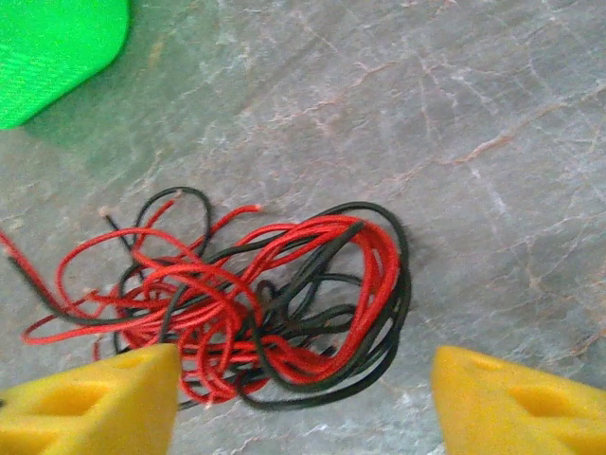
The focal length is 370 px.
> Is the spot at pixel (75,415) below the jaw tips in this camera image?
Yes.
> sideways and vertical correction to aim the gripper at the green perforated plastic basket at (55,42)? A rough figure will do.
Move 16 cm to the left and 7 cm up.
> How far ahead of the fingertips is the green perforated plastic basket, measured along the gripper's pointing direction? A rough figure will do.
The green perforated plastic basket is 19 cm ahead.
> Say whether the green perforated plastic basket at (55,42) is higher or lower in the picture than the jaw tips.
The green perforated plastic basket at (55,42) is higher in the picture.
